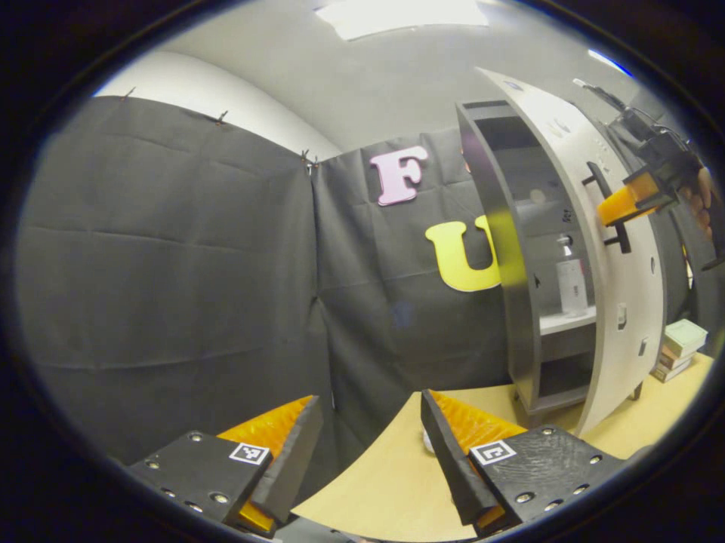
Pixel (373, 179) lies at roughly 127.3 centimetres from the camera.
Comparing how far pixel (473, 299) and pixel (373, 325) are from the camera, the nearer is pixel (473, 299).
The segment joining pixel (501, 241) and pixel (473, 299) has a length of 40.9 centimetres.
The actual distance between pixel (373, 325) and pixel (299, 316) is close to 35.0 centimetres.
Of pixel (359, 218) and pixel (299, 316), the more distant from the viewpoint is pixel (359, 218).
The distance from pixel (256, 164) to pixel (359, 218) is 68.0 centimetres.
The depth of pixel (256, 164) is 111.3 centimetres.
Pixel (501, 241) appears at a camera distance of 61.1 centimetres.
